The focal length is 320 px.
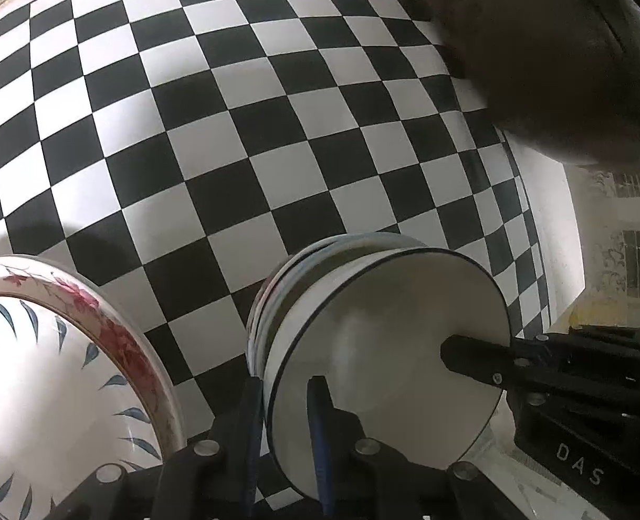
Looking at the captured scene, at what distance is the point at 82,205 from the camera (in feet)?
0.509

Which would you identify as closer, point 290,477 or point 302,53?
point 290,477

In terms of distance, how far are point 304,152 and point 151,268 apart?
121mm

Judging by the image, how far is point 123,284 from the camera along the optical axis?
0.536ft

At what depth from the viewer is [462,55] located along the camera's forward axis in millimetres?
231

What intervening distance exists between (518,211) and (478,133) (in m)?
0.088

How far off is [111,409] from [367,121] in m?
0.253

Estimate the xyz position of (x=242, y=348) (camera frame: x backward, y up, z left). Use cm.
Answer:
(-18.7, -5.4, 4.7)

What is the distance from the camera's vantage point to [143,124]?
16.9 cm

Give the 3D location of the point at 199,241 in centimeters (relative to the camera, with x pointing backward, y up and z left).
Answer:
(-18.0, 1.2, 7.0)

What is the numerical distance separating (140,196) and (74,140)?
0.067 meters

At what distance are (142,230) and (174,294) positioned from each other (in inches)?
1.72

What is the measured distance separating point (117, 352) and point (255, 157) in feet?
0.457

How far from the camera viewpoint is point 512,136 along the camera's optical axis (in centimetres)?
26.9

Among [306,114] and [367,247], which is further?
[306,114]

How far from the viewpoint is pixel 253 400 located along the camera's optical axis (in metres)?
0.096

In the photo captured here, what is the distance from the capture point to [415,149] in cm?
23.6

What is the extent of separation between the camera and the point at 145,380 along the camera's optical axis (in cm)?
12.8

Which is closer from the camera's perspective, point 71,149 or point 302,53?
point 71,149

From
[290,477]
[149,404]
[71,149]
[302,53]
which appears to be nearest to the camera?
[290,477]

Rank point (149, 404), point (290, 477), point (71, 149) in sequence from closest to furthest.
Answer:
1. point (290, 477)
2. point (149, 404)
3. point (71, 149)

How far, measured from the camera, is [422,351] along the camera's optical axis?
14.3 cm

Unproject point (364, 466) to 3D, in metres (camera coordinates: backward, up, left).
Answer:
(-0.064, -0.048, -0.012)
